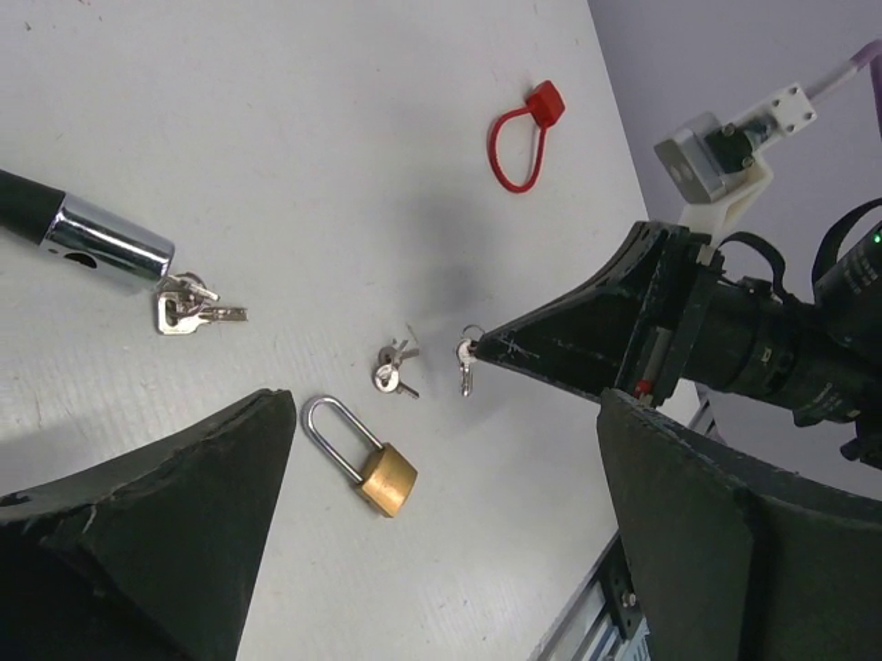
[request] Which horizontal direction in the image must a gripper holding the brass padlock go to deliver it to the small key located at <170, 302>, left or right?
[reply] Left.
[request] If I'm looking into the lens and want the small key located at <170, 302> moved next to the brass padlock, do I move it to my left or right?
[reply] Left.
